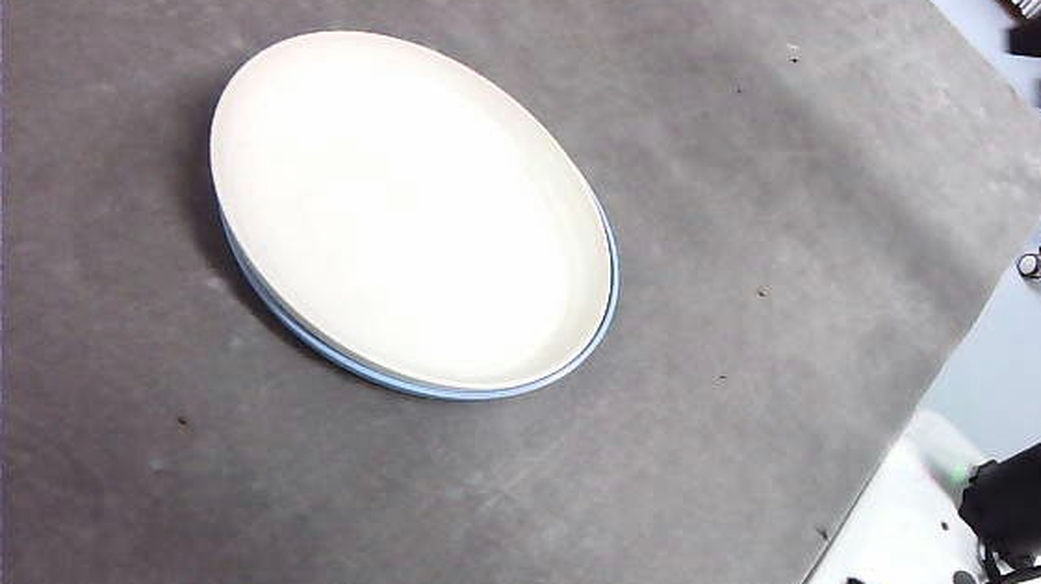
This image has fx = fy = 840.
Question: Estimate the white plate at (407, 210)'s real width, not how big it looks in the image.
Answer: roughly 21.2 centimetres

Question: Based on this photo, what's the distance between the white plate at (407, 210) and the bench at (559, 518)?
Answer: roughly 18.0 centimetres

